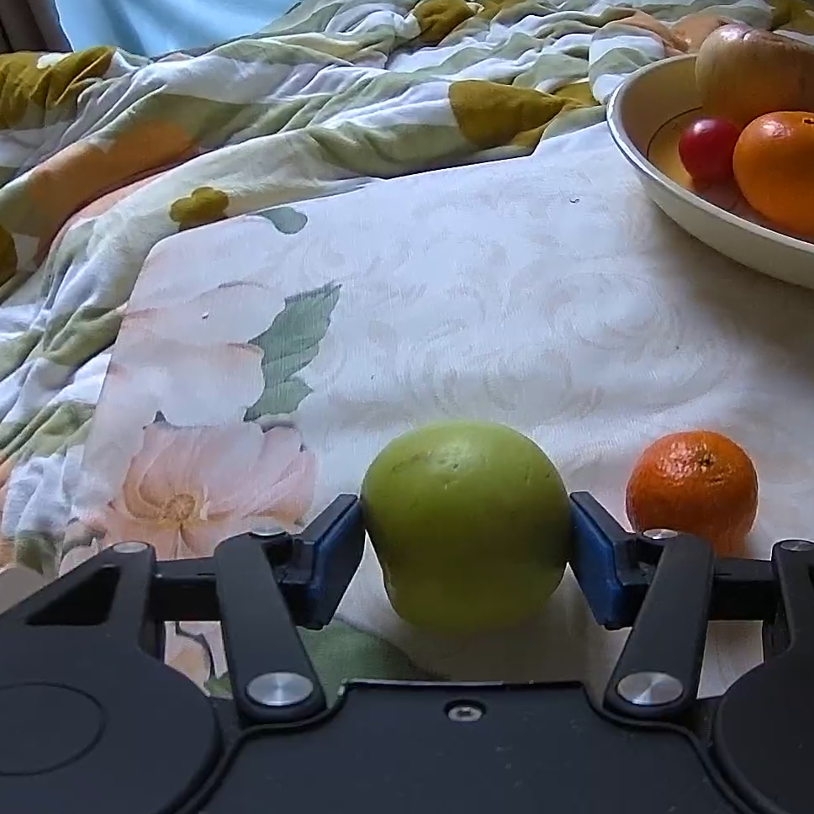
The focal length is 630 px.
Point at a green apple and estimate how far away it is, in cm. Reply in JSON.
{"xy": [466, 509], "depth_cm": 12.2}
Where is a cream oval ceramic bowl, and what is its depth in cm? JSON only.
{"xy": [663, 92], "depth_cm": 29.0}
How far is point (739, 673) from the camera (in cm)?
13.2
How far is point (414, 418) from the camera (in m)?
0.200
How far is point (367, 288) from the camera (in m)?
0.246
